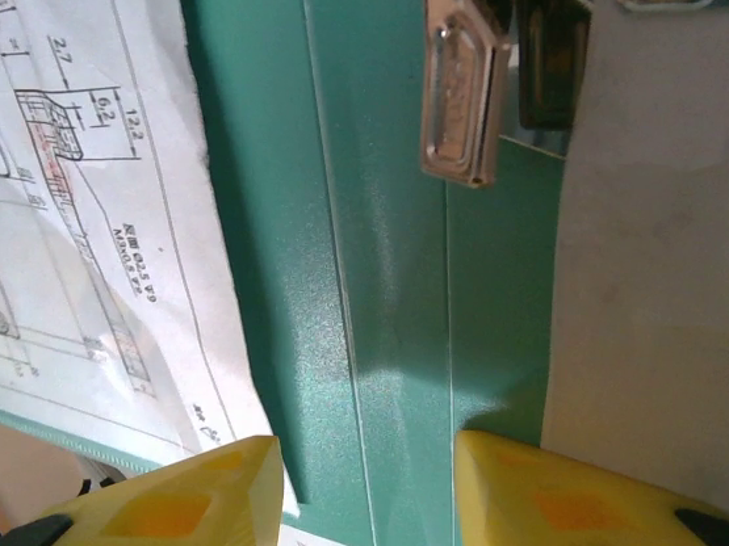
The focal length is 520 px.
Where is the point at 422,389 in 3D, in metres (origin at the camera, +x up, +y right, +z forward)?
(-0.020, 0.010, 0.091)

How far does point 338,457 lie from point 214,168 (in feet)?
0.219

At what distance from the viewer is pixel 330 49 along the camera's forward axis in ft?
0.229

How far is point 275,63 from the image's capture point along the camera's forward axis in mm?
75

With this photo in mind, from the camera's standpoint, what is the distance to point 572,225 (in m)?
0.061

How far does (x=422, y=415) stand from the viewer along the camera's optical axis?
94mm

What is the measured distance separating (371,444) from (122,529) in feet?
0.173

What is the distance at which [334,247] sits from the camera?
0.086m

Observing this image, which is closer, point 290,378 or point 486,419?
point 486,419

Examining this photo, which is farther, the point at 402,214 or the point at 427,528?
the point at 427,528

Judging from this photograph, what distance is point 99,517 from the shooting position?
63 mm

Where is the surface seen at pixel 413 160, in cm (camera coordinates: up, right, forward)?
(1.5, 0.7, 7.1)

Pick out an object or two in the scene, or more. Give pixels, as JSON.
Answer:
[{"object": "metal clip lever", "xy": [463, 92]}, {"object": "sheet", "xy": [55, 210]}]

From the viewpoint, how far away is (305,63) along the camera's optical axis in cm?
7.3

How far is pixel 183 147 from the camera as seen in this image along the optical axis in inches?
3.52

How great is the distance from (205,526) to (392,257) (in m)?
0.045

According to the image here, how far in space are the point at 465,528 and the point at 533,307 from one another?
0.042 m
